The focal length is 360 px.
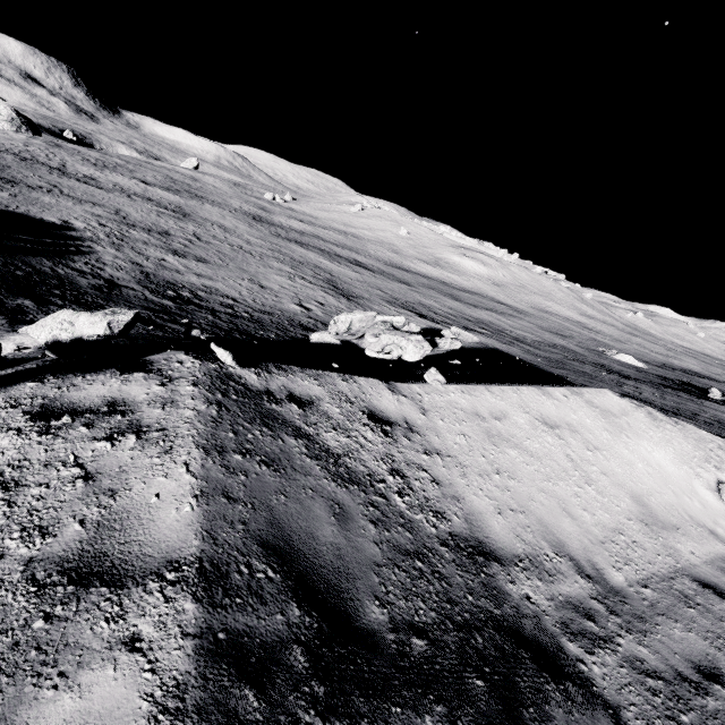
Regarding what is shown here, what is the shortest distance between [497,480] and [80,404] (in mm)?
5825

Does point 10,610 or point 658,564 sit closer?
point 10,610

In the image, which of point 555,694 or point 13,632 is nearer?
point 13,632

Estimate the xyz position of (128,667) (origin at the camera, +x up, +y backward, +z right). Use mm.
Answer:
(-1773, -2105, -1359)

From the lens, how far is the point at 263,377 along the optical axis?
542cm

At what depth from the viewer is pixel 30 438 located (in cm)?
370

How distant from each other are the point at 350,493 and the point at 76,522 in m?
2.60

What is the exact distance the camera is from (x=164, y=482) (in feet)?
10.7

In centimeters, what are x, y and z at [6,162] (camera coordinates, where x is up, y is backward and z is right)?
(2223, -4031, -3962)

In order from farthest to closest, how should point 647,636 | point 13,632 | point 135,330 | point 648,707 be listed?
1. point 135,330
2. point 647,636
3. point 648,707
4. point 13,632

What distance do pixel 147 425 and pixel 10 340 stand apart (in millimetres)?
3368

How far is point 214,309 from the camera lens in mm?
21281

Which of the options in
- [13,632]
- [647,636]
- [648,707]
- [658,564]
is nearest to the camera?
[13,632]

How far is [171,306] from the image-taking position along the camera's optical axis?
64.0 feet

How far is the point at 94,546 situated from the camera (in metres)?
2.75

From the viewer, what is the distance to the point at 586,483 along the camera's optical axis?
21.8ft

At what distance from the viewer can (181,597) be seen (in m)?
2.46

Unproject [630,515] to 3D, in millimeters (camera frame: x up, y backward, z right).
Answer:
(-2699, -6375, 4712)

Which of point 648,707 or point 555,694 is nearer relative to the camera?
point 555,694

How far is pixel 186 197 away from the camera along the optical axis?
64062 millimetres

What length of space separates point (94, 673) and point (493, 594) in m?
3.77

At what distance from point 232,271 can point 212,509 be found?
31229mm

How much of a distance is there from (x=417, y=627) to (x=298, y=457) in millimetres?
2109
